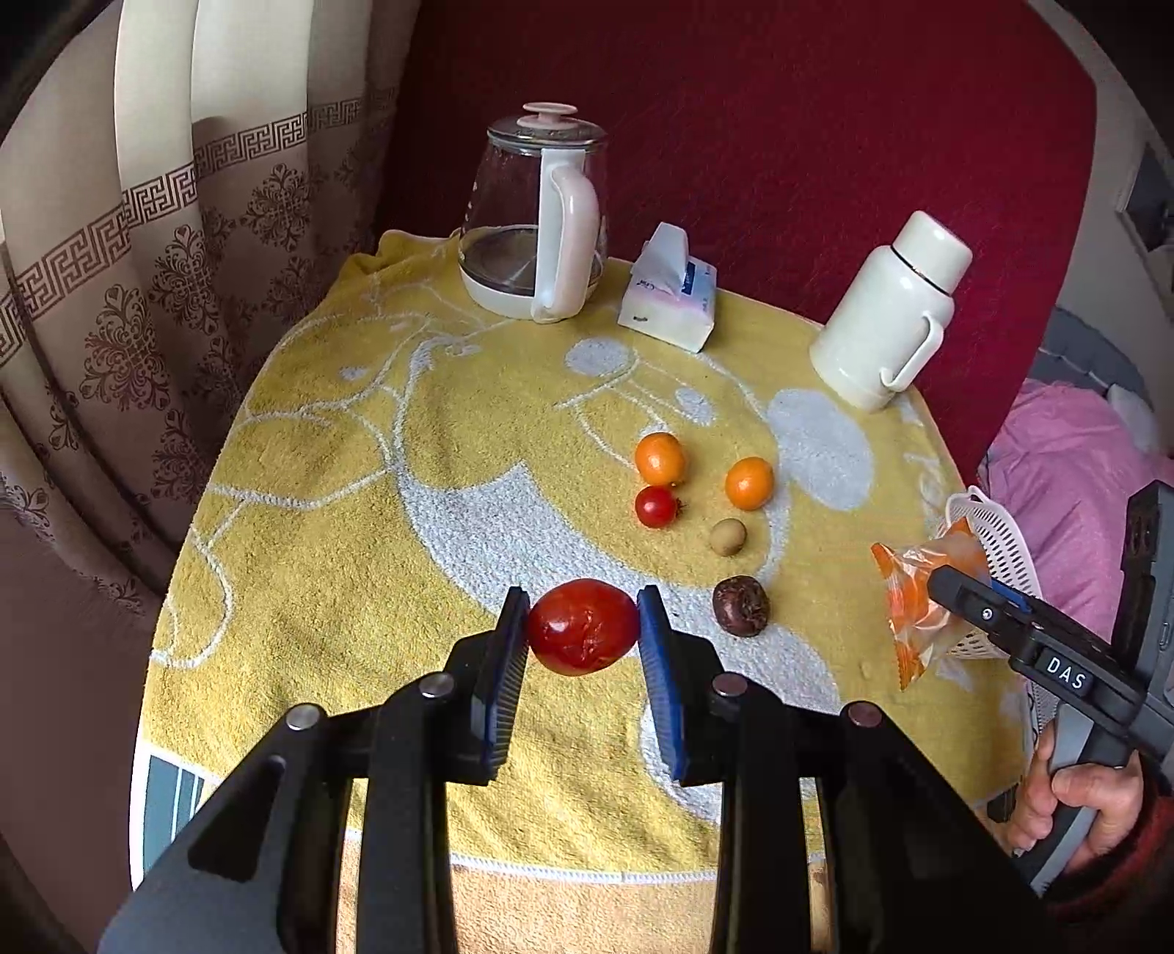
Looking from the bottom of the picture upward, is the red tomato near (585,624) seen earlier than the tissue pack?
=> yes
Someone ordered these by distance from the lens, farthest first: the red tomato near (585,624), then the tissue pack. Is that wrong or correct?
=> wrong
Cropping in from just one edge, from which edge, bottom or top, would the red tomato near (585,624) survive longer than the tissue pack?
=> top
